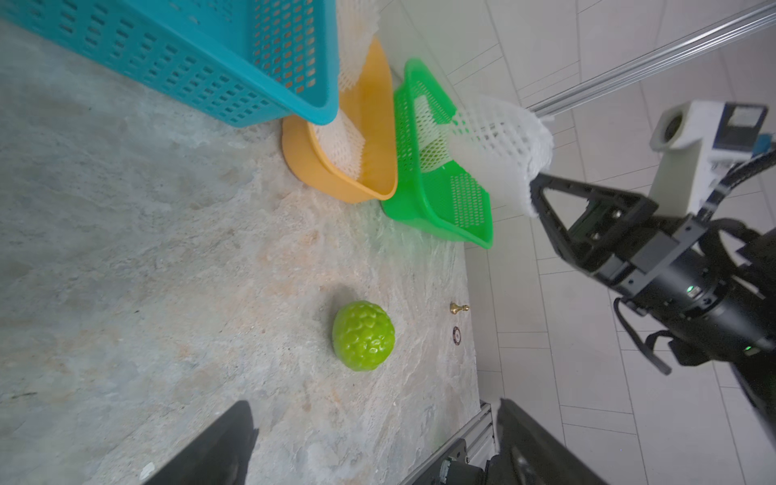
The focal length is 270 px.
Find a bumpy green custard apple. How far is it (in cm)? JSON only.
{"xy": [362, 334], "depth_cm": 28.9}
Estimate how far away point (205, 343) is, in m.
0.22
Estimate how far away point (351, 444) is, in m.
0.33
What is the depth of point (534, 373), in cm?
67.4
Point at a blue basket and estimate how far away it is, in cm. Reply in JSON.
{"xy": [203, 46], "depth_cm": 15.3}
